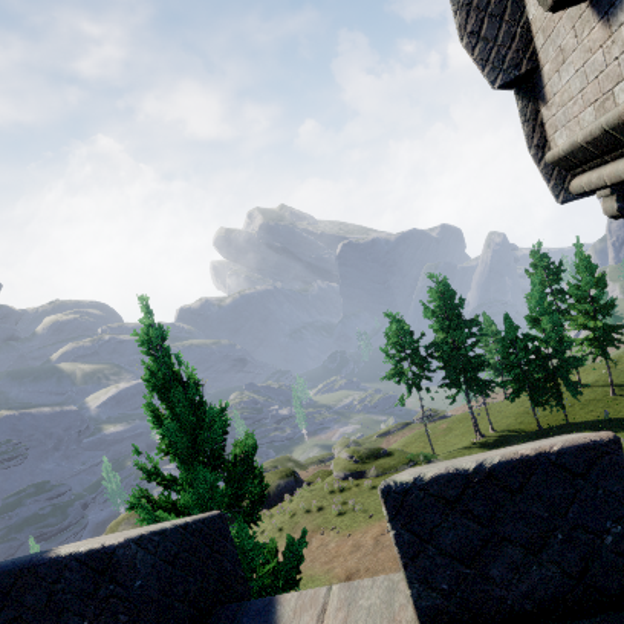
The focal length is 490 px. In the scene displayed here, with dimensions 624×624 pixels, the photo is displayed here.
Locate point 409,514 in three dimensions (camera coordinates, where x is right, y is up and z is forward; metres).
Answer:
(0.57, -1.16, 2.80)

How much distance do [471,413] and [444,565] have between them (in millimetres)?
37866

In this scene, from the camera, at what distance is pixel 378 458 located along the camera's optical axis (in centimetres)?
3891

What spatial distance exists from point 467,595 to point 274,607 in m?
1.54

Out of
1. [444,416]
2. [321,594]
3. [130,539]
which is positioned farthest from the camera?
[444,416]

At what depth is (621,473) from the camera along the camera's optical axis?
8.23 feet

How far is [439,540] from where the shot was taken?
2781 mm

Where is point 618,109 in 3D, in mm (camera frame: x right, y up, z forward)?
(2058, 1355, 3055)

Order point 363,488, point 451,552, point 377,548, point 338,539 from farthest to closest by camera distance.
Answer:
point 363,488 → point 338,539 → point 377,548 → point 451,552

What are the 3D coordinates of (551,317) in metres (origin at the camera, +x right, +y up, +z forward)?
(16.73, -0.37, 32.58)

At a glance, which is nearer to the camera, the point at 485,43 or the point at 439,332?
the point at 485,43

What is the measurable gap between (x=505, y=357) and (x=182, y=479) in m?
29.0

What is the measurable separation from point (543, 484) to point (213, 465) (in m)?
8.76

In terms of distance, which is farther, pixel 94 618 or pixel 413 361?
pixel 413 361

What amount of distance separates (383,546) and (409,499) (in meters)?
28.9

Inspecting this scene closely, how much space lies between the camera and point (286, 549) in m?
10.6

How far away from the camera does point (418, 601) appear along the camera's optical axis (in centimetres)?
286

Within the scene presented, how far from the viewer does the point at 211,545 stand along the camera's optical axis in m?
4.11

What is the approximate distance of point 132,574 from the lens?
3.26m

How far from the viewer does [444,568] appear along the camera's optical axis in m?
2.80

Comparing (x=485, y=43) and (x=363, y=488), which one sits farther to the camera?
(x=363, y=488)

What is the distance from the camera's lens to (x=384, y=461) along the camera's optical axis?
125 ft

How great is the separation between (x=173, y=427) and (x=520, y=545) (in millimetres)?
8135
